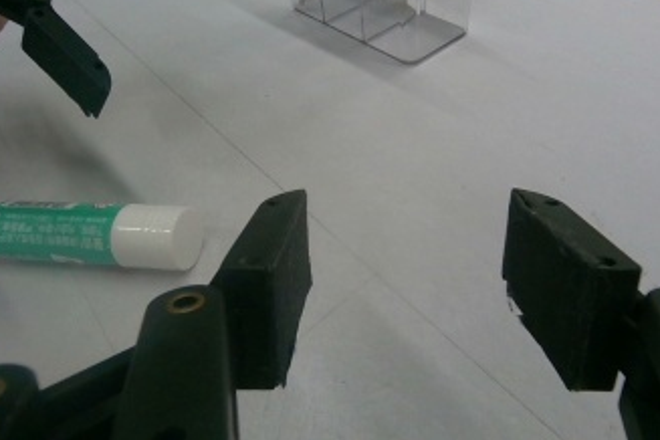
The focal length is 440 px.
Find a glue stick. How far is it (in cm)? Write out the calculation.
Position in the image: (77, 233)
Opposite edges: (74, 263), (78, 202)
Size in the image = sqrt((78 - 74)^2 + (263 - 202)^2) = 61 px
True size: about 2.4 cm
Depth = focal length * true size / size in the image = 440 * 2.4 / 61 = 17.3 cm
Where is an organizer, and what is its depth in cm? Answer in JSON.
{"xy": [386, 5], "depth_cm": 25.2}
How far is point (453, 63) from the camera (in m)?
0.268
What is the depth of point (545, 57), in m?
0.266
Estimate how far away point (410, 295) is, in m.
0.167
